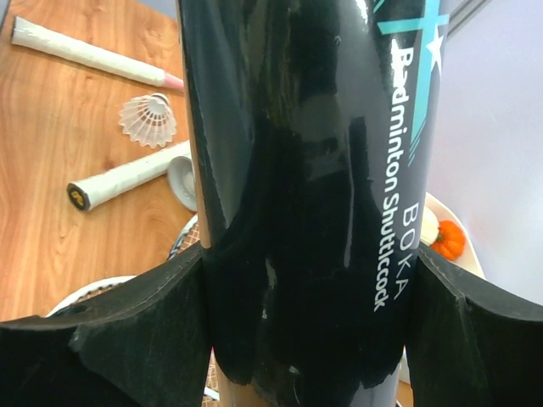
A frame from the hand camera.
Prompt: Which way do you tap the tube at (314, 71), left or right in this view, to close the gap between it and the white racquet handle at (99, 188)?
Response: left

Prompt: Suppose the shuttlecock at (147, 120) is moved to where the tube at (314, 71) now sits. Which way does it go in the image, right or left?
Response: right

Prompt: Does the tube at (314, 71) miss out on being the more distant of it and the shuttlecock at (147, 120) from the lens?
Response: yes

